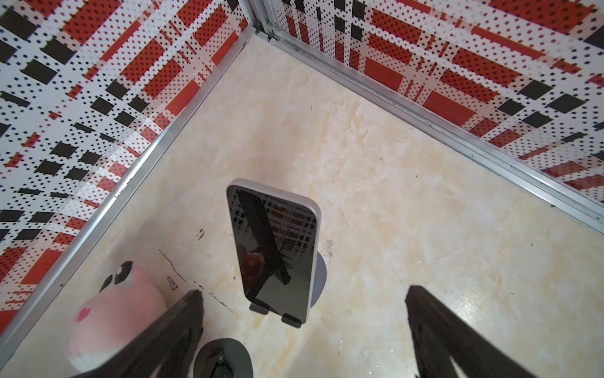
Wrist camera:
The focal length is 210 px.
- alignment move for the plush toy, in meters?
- 0.201 meters to the left, then 0.134 meters down
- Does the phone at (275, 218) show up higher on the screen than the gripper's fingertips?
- Yes
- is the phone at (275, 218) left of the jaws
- Yes
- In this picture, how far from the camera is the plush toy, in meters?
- 0.232 meters
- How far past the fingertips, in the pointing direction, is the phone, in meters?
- 0.058 meters
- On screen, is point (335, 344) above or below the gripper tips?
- Below
